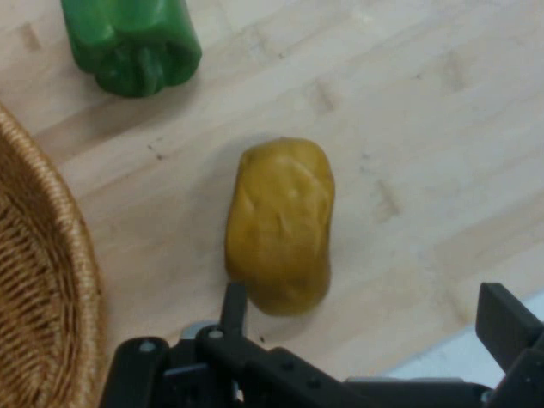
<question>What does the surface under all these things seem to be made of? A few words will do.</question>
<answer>Light-coloured wood</answer>
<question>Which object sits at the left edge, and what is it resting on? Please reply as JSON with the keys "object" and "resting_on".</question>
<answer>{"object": "woven basket", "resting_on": "table"}</answer>
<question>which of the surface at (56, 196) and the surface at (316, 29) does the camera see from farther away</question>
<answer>the surface at (316, 29)</answer>
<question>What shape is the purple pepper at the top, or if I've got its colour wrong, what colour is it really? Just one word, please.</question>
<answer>Green</answer>
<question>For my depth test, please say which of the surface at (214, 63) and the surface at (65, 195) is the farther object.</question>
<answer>the surface at (214, 63)</answer>
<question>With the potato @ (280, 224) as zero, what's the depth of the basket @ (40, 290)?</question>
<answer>~1.9 inches</answer>
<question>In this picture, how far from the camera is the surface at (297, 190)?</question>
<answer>~10.0 inches</answer>
